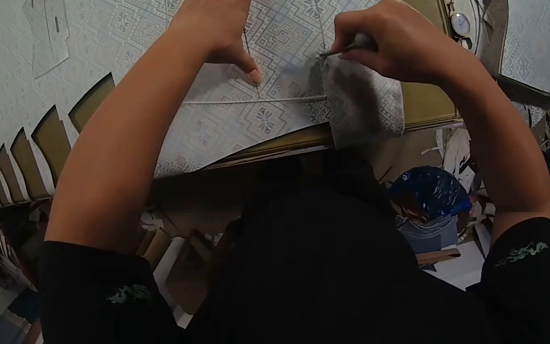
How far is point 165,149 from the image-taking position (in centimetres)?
40.9

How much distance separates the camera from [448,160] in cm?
120.2

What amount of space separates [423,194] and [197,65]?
4.102ft

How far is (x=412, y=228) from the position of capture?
3.743 ft

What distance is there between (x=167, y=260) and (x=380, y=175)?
1257 millimetres

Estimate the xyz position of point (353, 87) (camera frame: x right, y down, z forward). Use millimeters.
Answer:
(106, -114, 334)

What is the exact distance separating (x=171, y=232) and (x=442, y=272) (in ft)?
5.65

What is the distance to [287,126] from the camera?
368mm

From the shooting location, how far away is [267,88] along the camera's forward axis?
0.35 metres

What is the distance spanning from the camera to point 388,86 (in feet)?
1.06

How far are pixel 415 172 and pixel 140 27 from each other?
130.5 centimetres

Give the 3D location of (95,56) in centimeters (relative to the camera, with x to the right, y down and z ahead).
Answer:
(-32.5, -20.4, 36.0)

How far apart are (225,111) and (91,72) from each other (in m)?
0.28

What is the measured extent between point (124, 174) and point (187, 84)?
102 mm

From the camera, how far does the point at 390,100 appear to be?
1.088 feet

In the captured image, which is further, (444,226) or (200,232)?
(200,232)

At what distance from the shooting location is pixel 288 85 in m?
0.34

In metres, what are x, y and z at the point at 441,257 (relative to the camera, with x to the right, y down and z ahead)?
(0.952, 0.504, 1.242)

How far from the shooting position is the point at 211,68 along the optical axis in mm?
346
